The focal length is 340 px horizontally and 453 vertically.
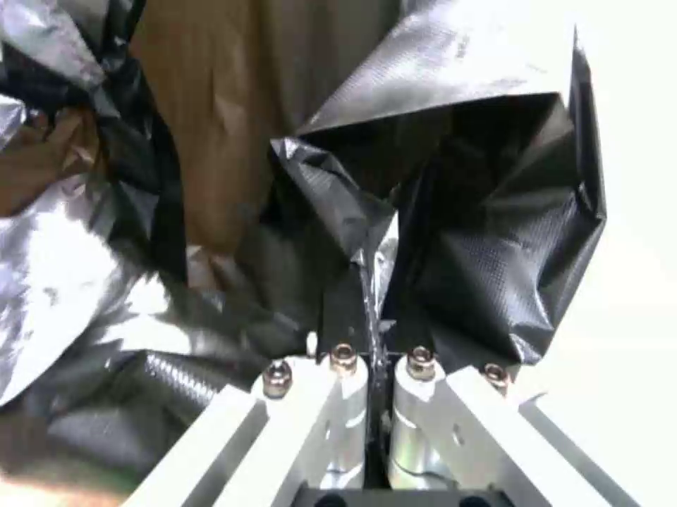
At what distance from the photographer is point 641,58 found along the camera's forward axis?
9.15 inches

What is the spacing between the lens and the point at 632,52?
0.233m

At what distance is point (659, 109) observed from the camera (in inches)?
9.27

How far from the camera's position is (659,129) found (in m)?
0.238

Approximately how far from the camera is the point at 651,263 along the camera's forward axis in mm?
258

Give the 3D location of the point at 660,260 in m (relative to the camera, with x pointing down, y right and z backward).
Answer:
(0.004, 0.240, -0.256)

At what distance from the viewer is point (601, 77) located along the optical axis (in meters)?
0.242

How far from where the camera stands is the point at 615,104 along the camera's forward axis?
0.244 meters

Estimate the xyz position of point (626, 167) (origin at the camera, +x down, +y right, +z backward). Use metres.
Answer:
(-0.048, 0.210, -0.250)

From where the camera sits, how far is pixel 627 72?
0.237m

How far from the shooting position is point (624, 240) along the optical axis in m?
0.261
